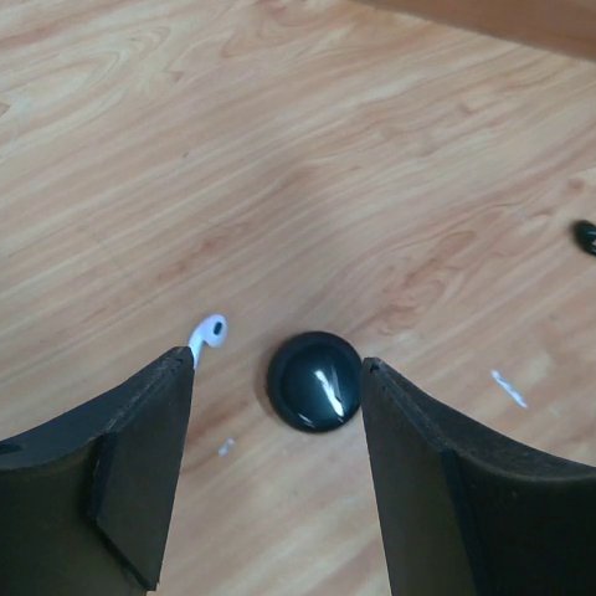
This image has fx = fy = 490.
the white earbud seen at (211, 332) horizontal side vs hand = left
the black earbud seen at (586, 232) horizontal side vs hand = right
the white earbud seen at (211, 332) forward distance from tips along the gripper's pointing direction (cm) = 6
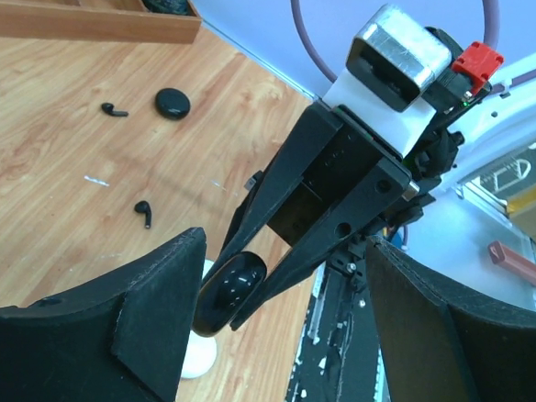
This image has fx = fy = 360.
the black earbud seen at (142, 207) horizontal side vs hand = left
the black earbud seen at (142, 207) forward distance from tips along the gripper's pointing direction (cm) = 16
